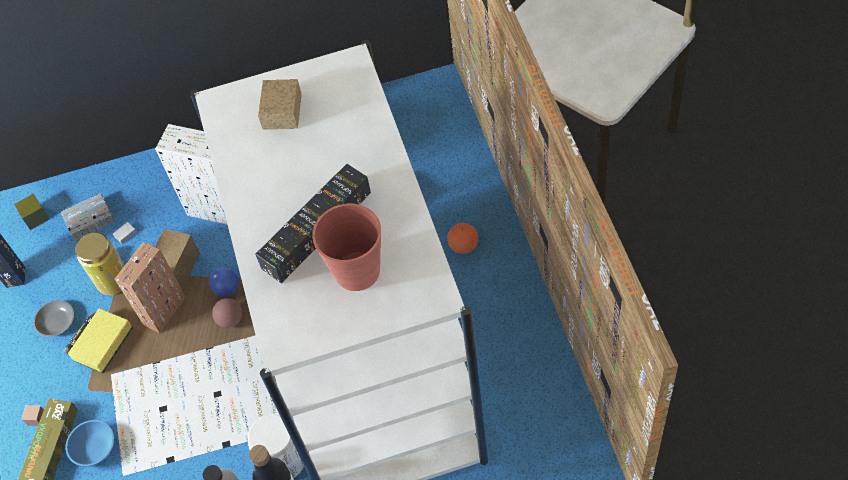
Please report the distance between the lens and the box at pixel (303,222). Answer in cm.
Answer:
Approx. 158 cm
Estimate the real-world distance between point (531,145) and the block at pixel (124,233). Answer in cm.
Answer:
Approx. 90 cm
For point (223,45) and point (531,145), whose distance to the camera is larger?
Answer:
Point (223,45)
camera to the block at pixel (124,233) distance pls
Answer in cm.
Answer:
Approx. 232 cm
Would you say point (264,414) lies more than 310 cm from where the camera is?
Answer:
No
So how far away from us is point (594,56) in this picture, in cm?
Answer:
Approx. 301 cm
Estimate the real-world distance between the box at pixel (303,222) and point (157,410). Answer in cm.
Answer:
Approx. 71 cm
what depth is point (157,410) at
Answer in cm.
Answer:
Approx. 211 cm
